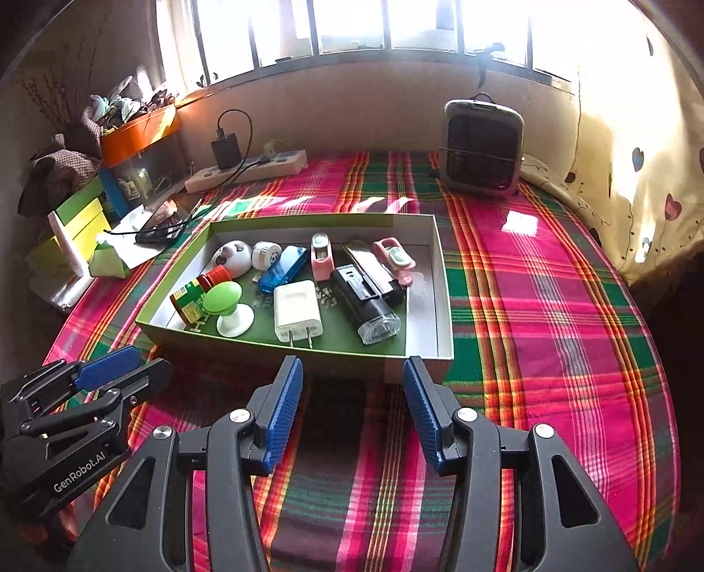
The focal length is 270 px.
> Does the camera see the small heater seen at 482,148 at a greater distance than the shallow green box seen at 423,282?
Yes
> What is the distance between the camera and the white charger seen at 297,310?
7.3 inches
> What's the camera's distance to the green knob seen at 225,304?
7.2 inches
> Of the spot at pixel 521,104 and the black torch seen at 365,304, which lies nearer to the camera?
The black torch seen at 365,304
> Is the red-capped bottle seen at 194,297 in excess of 3.2 inches from the lens?
Yes
> Looking at this photo, would you say the spot at pixel 201,324 is nearer to the camera than the spot at pixel 199,335?
No
